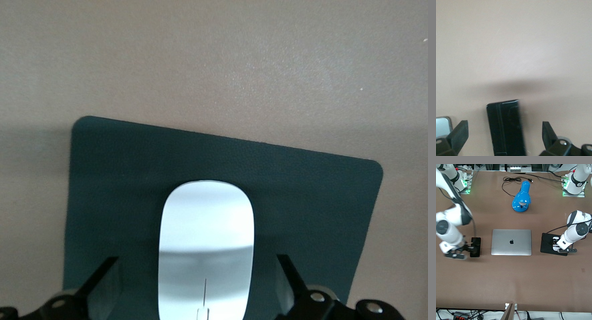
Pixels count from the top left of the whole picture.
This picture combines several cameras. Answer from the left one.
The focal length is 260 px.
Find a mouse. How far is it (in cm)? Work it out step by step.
Location: (206, 249)
Endpoints: (158, 250), (252, 250)
Apparent size = 252 - 158 = 94 px
Real size ≈ 6.2 cm
Distance = focal length × real size / apparent size = 260 × 6.2 / 94 = 17.1 cm
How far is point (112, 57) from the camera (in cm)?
15.0
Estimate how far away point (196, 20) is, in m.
0.151
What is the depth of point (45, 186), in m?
0.161
